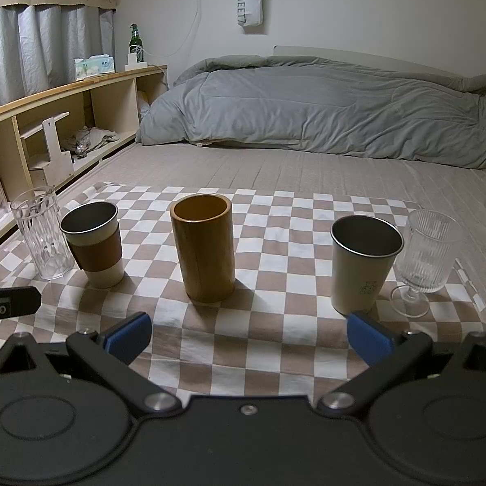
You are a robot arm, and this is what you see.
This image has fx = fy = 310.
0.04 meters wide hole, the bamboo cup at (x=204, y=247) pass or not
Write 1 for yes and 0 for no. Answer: 0
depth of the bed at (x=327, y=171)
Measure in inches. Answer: 37.5 inches.
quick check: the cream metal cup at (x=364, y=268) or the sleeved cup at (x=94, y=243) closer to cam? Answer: The cream metal cup.
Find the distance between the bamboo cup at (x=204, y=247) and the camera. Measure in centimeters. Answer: 33.5 centimeters.
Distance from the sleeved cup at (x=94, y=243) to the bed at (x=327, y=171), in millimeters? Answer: 781 millimeters.
